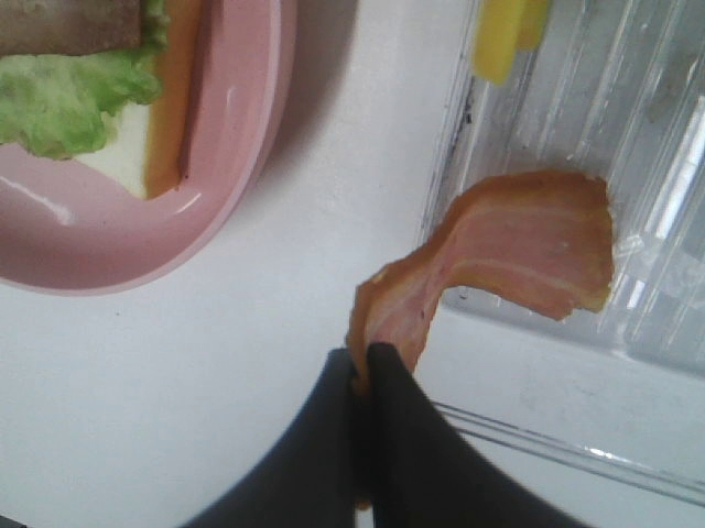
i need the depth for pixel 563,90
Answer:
167 mm.
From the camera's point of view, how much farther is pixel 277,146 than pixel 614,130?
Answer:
31 mm.
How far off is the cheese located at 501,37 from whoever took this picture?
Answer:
94 mm.
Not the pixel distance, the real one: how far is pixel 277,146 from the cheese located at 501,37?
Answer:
117 mm.
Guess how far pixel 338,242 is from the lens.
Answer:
207 mm.
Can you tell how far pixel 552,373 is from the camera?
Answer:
205 mm.
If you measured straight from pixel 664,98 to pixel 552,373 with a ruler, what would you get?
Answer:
102 mm.
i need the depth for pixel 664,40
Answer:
155 mm.
